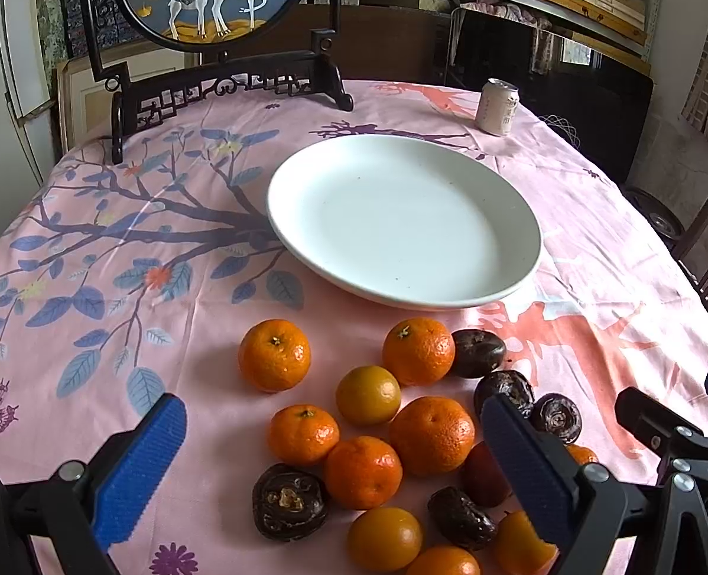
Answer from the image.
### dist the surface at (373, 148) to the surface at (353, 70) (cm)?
90.7 cm

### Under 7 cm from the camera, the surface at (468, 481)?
no

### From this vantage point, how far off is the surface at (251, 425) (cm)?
20.0 cm

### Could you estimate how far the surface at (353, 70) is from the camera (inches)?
42.9 in

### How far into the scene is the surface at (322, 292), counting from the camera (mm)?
275 mm

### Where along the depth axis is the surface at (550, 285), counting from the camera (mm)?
304 mm

